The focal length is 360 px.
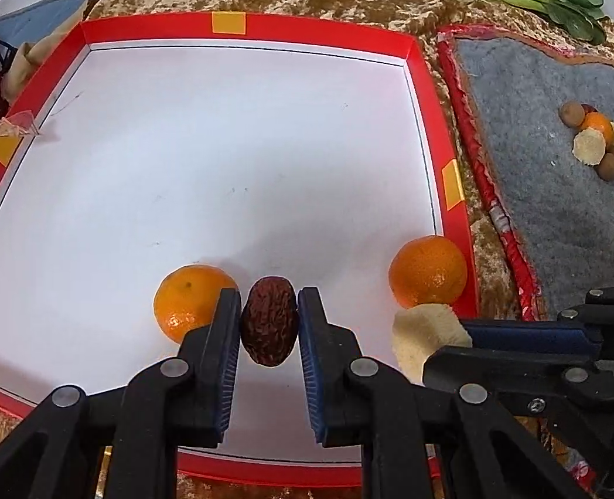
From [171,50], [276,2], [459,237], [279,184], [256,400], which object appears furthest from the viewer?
[276,2]

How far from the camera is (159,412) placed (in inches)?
2.60

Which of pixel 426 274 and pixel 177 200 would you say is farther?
pixel 177 200

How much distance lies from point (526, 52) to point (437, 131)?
6.88 inches

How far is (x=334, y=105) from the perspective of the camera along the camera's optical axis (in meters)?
0.214

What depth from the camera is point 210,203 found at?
0.575 feet

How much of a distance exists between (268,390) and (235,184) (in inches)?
4.05

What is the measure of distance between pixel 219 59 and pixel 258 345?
203 millimetres

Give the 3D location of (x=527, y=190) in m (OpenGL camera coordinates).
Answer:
(0.149, 0.034, -0.208)

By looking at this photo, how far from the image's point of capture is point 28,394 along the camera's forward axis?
123 millimetres

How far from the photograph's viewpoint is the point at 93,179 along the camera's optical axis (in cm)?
17.3

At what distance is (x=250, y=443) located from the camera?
134mm

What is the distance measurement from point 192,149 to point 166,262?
69 millimetres

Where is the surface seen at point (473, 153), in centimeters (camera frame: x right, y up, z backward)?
(10.8, 5.8, -20.8)

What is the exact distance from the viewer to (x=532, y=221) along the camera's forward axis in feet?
0.636

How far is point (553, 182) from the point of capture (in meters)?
0.212

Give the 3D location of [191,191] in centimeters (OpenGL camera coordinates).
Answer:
(-5.9, 2.9, -17.7)

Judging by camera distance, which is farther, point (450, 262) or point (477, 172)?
point (477, 172)

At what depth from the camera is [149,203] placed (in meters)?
0.171

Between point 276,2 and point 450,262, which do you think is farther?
point 276,2

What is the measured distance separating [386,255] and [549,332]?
0.297ft

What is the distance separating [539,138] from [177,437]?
11.61 inches

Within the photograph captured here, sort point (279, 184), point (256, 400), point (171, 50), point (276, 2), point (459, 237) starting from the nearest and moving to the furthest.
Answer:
1. point (256, 400)
2. point (459, 237)
3. point (279, 184)
4. point (171, 50)
5. point (276, 2)
